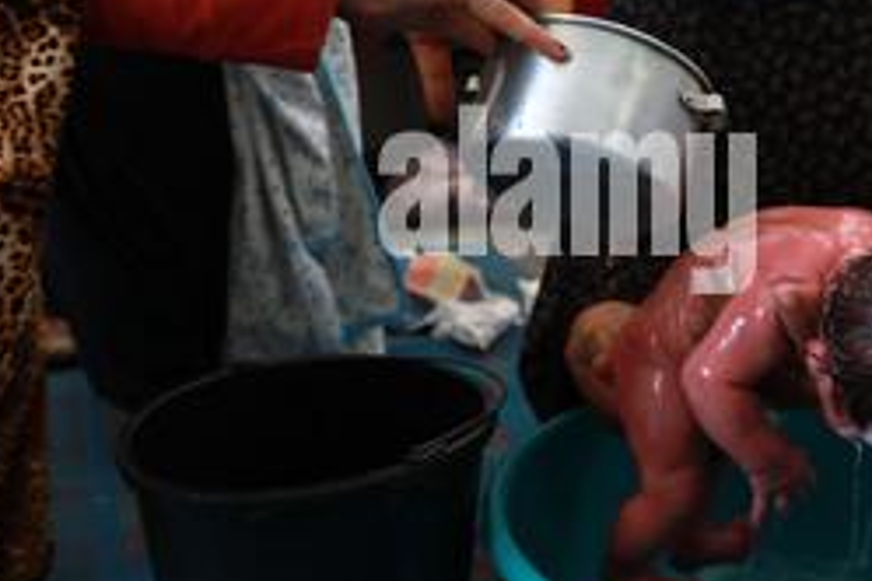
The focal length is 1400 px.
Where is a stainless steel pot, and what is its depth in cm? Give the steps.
Location: (597, 85)
Endpoints: (481, 85), (723, 99)
Apparent span = sqrt((723 - 481)^2 + (99 - 85)^2) = 242 px
Real span ≈ 18.1 cm
Distance = focal length * real span / apparent span = 1400 * 18.1 / 242 = 104.7 cm
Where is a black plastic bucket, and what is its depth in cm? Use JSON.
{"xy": [316, 537], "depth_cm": 96.0}
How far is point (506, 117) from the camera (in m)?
1.057
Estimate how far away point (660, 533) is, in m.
1.177
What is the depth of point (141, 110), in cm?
144.8
